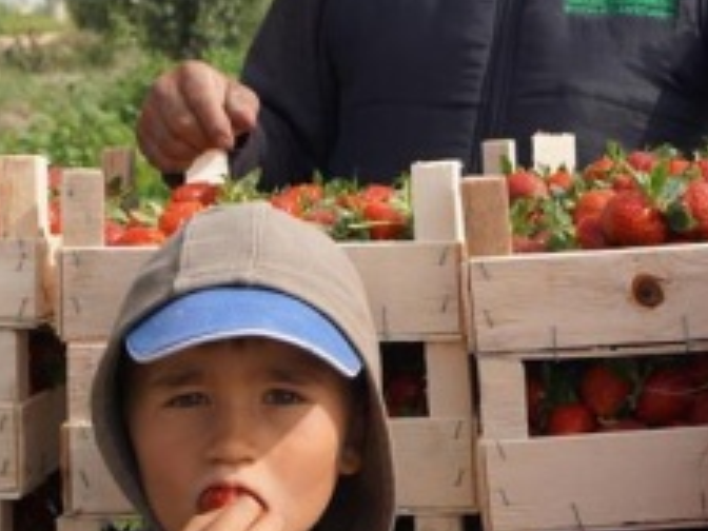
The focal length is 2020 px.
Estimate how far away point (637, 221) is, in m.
2.480
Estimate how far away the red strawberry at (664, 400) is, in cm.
250.6
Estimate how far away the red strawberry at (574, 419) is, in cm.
249.0
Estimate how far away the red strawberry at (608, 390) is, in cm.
250.6
